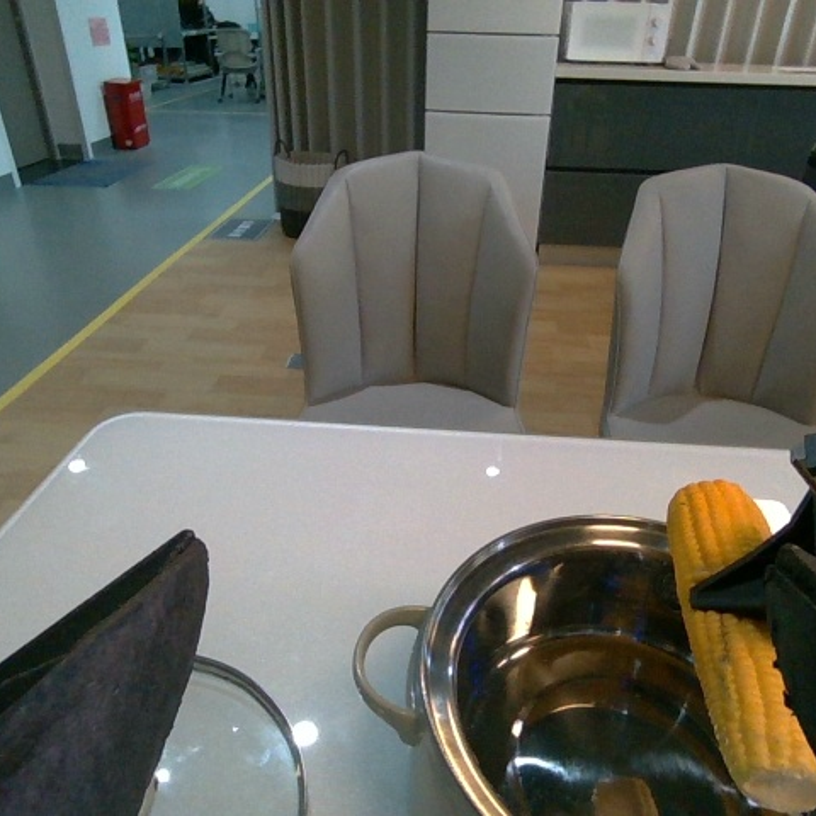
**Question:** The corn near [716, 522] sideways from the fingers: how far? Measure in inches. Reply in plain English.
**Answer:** The left-right offset of the corn near [716, 522] with respect to the end effector is 5.7 in to the right.

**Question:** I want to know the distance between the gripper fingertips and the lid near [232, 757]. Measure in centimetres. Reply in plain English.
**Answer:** From the end effector fingertips to the lid near [232, 757] it is 41.9 cm.

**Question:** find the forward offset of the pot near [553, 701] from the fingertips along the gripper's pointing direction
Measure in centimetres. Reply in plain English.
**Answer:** Moving straight along its axis, the tool tip reaches the level of the pot near [553, 701] after 20.5 cm.

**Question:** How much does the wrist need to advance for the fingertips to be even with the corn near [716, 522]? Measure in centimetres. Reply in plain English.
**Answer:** Along the tool axis, the corn near [716, 522] sits beyond the tool tip by 19.9 cm.

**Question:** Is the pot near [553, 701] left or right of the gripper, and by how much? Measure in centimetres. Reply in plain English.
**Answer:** To be in line with the pot near [553, 701], the fingertips should slide 7.6 cm to the right.

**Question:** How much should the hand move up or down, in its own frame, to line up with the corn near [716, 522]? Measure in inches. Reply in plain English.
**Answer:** The gripper's vertical error to the corn near [716, 522], expressed in its own frame, is 6.1 in down.

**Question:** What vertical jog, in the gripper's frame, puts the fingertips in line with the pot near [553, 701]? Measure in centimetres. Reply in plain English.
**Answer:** In gripper coordinates, the vertical correction needed to align with the pot near [553, 701] is 30.3 cm down.

